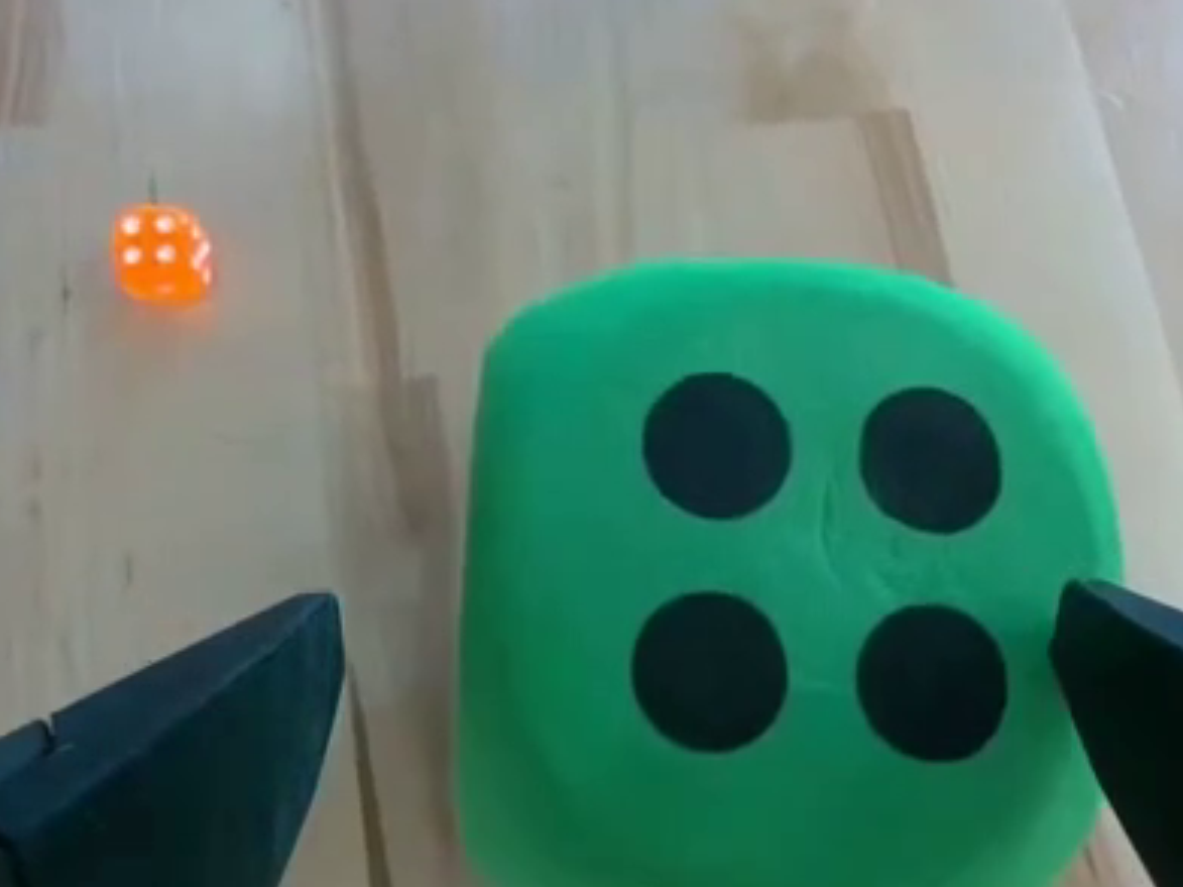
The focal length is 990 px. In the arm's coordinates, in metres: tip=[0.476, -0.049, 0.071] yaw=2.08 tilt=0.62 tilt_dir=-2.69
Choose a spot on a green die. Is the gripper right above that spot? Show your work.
Green die: pixel (773, 591)
Spot straight below the gripper: (726, 640)
Error right in the image ≈ 0.004 m
Error up in the image ≈ 0.006 m
Image right, in the arm's axes = (cos(yaw), sin(yaw)) = (cos(2.08), sin(2.08)) = (-0.487, 0.873)
Image up, in the arm's axes = (-sin(yaw), cos(yaw)) = (-0.873, -0.487)
Move = error right × image right + error up × image up = 0.004 × (-0.487, 0.873) + 0.006 × (-0.873, -0.487) = (-0.007, 0.001) m
New position = tip + move = (0.476, -0.049) + (-0.007, 0.001) = (0.469, -0.048) m
Length of the move = √((-0.007)² + 0.001²) = 0.007 m
Lined up (within 0.02 m)? 0.007 < 0.02, so yes
